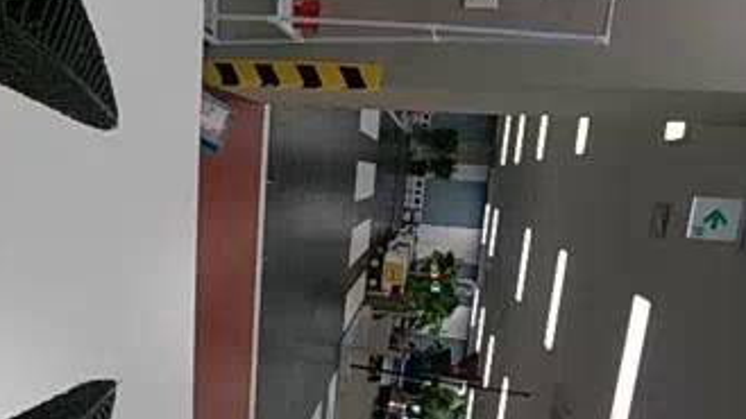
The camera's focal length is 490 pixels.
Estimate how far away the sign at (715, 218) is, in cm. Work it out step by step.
True size ≈ 23.2 cm
Edge pixels: (713, 241), (718, 198)
Size in pixels = √((718 − 713)² + (241 − 198)²) = 43 px
Distance = focal length × true size / size in pixels = 490 × 23.2 / 43 = 264.4 cm
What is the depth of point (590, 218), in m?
5.411
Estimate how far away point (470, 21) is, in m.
1.923
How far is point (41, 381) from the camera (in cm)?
37.9
